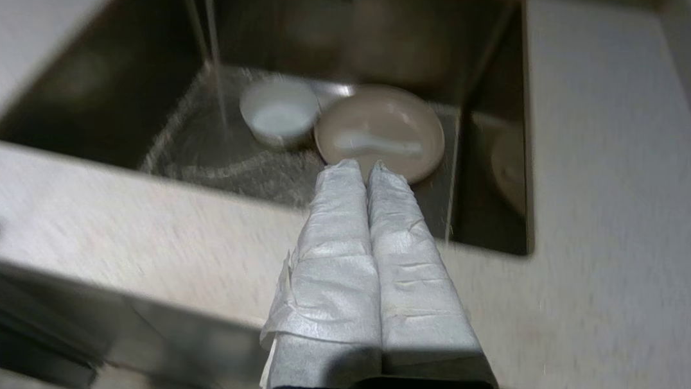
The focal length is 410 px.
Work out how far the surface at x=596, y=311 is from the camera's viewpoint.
About 28.8 centimetres.
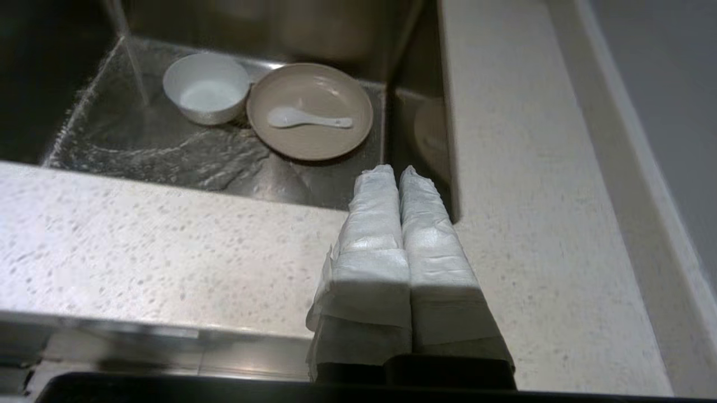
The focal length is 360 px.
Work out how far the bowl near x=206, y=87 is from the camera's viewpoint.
About 53.7 centimetres.
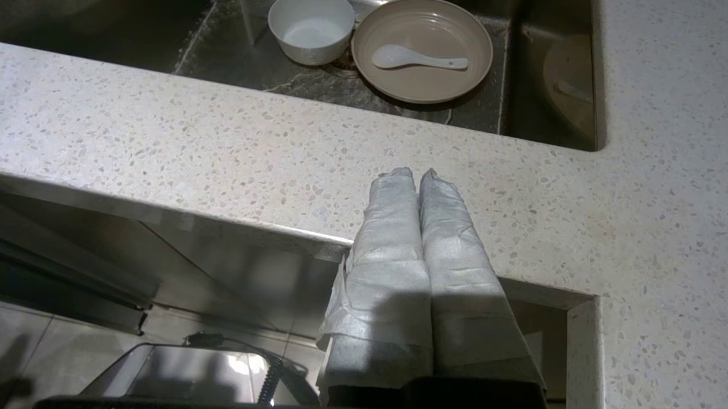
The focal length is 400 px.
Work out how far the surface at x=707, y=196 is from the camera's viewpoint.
About 21.6 centimetres.
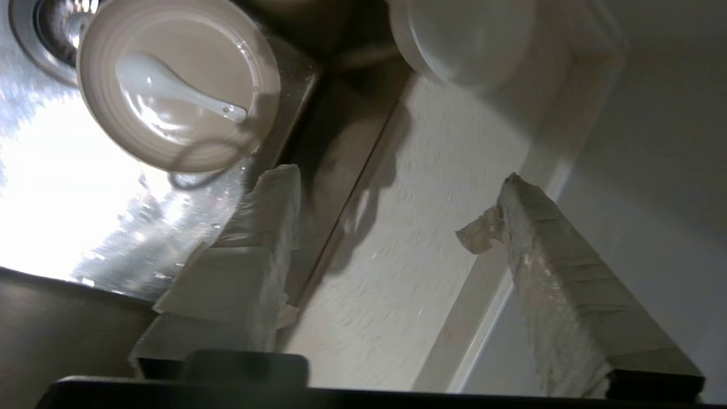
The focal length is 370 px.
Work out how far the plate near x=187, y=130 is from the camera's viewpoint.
About 39.9 centimetres.
